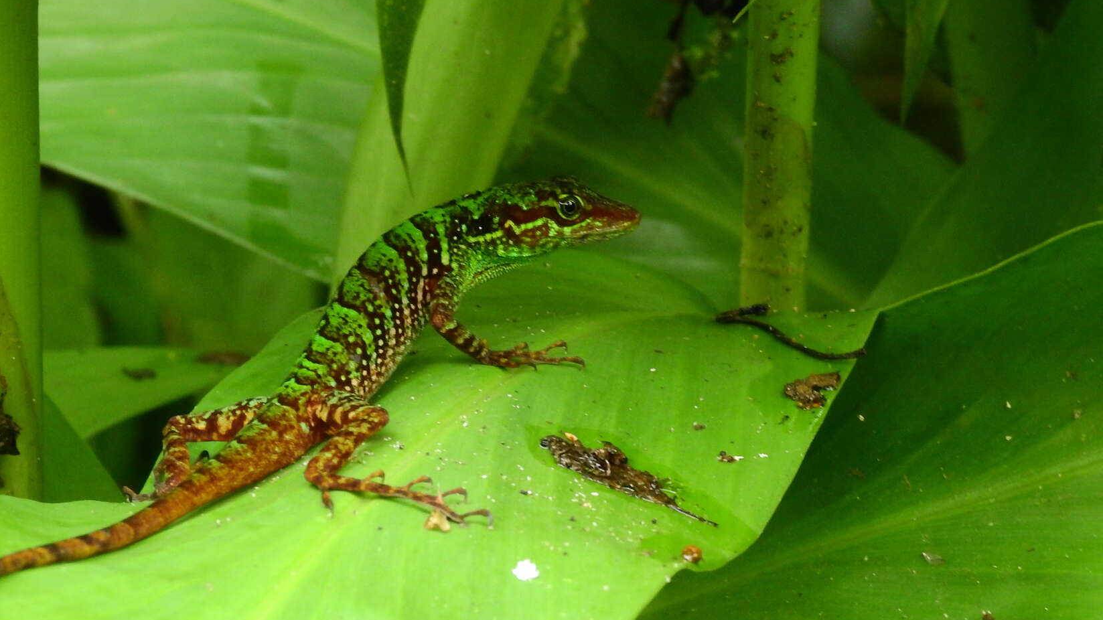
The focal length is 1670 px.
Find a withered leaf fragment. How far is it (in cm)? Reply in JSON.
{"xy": [612, 472], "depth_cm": 17.2}
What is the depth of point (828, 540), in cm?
19.2
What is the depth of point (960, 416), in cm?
19.2
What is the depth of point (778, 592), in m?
0.191
